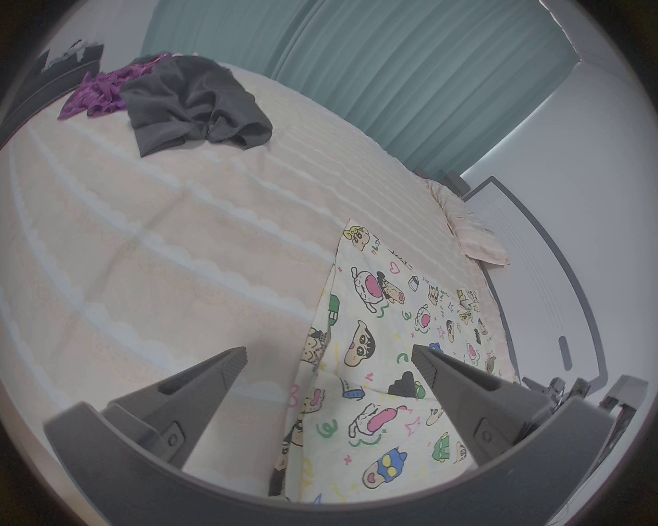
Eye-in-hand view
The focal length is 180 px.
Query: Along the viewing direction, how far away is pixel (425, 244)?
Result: ~0.449 m
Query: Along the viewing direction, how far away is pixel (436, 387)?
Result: ~0.062 m
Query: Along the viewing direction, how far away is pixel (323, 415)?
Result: ~0.112 m
